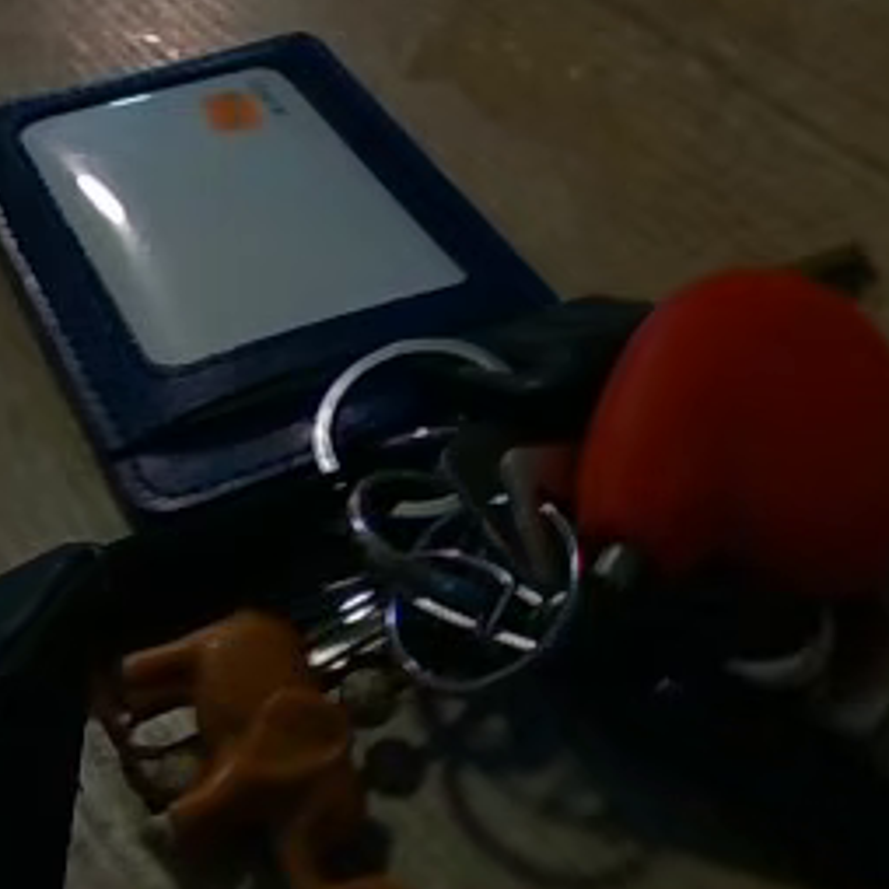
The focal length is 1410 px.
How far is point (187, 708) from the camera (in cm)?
15.4
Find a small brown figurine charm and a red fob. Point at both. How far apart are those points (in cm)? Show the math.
Small brown figurine charm: pixel (274, 736), depth: about 14.6 cm
Red fob: pixel (757, 442), depth: about 15.0 cm
Gap in the image plane: about 5.9 cm
Depth gap = 15.0 - 14.6 = 0.4 cm
Total distance = sqrt(gap in the image plane^2 + depth gap^2) = sqrt(5.9^2 + 0.4^2) = 5.9 cm
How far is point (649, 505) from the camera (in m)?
0.148
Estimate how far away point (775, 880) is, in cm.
14.6
